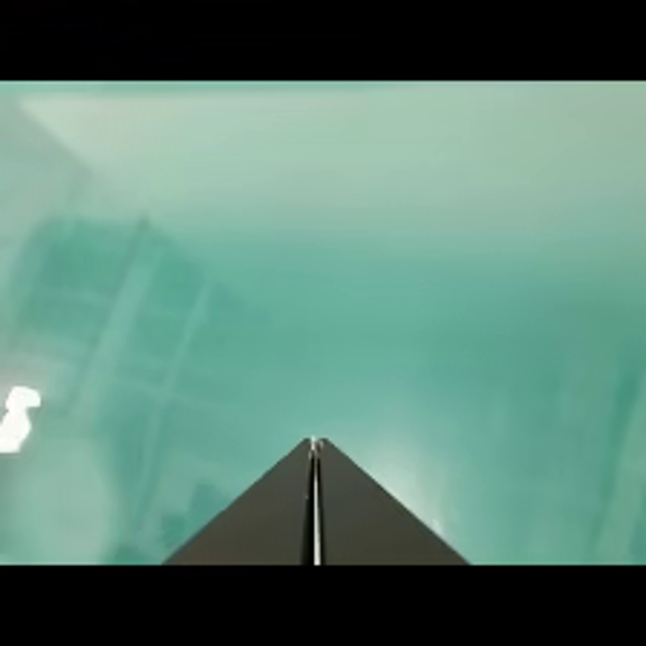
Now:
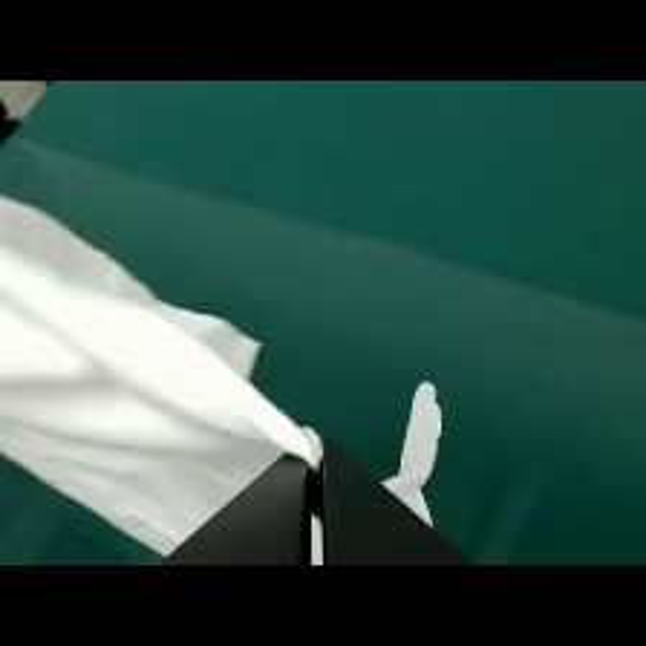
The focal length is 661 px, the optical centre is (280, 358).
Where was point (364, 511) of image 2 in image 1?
on the gripper
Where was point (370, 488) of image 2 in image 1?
on the gripper
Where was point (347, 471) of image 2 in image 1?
on the gripper
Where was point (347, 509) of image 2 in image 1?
on the gripper
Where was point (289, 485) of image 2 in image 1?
on the gripper
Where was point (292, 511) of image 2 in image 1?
on the gripper
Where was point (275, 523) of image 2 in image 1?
on the gripper
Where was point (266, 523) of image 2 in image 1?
on the gripper
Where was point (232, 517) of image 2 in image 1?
on the gripper
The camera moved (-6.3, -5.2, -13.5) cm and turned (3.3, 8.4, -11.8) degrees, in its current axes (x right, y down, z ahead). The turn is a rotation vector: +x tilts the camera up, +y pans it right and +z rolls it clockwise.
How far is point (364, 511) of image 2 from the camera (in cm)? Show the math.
Same point in image 1: it moves with the camera, so can't triangulate
Estimated depth ≈ 12.5 cm
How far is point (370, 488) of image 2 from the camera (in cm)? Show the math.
Same point in image 1: it moves with the camera, so can't triangulate
Estimated depth ≈ 13.6 cm
